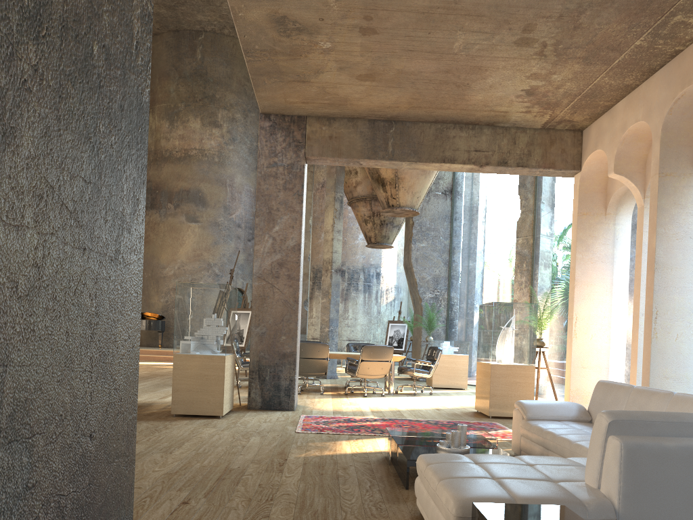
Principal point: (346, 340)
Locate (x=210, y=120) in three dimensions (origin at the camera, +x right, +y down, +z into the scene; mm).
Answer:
(-4830, -7775, 21066)

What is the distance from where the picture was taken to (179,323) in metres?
42.0

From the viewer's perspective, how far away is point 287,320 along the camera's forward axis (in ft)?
25.5

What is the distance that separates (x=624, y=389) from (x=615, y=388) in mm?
132

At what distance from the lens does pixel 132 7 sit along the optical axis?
3.49 ft

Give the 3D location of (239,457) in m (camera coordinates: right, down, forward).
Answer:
(-0.86, 0.93, 4.76)

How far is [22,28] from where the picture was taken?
70 cm

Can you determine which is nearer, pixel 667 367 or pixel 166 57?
pixel 667 367

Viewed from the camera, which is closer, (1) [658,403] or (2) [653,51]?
(1) [658,403]

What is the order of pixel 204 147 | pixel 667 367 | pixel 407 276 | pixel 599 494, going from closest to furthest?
pixel 599 494, pixel 667 367, pixel 407 276, pixel 204 147

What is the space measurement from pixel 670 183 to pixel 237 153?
58.7ft

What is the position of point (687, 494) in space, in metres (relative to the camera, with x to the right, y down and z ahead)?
(1.41, 0.64, 2.47)

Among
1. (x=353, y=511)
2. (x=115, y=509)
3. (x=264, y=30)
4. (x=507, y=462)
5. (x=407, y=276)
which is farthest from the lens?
(x=407, y=276)

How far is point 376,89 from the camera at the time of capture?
6.84 metres

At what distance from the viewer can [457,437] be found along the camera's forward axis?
14.0 ft

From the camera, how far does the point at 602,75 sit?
6.24 metres

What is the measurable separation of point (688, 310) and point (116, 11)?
6333 millimetres

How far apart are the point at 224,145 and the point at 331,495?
64.7ft

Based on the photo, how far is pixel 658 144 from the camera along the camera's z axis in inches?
237

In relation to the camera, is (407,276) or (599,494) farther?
(407,276)

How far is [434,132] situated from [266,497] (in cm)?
581

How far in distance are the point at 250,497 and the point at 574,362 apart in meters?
5.68

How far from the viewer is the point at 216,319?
27.2 metres
